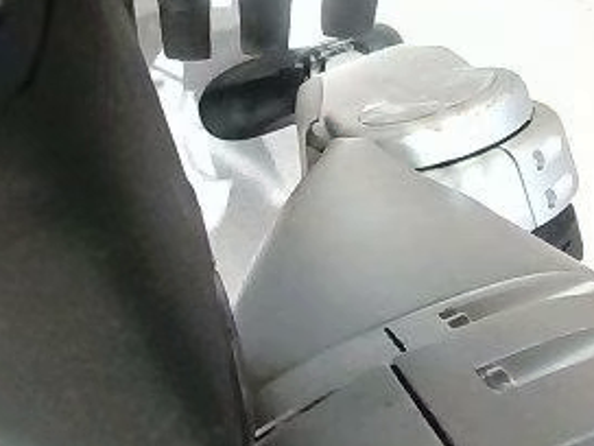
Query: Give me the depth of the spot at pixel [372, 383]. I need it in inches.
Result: About 3.8 inches
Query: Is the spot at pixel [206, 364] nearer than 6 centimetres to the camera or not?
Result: No
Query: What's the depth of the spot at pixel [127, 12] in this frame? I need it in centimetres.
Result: About 6.0 centimetres
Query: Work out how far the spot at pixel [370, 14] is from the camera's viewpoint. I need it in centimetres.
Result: About 17.1 centimetres
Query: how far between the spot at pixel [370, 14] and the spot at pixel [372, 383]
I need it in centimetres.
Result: About 10.8 centimetres
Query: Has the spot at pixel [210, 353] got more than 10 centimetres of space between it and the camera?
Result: No
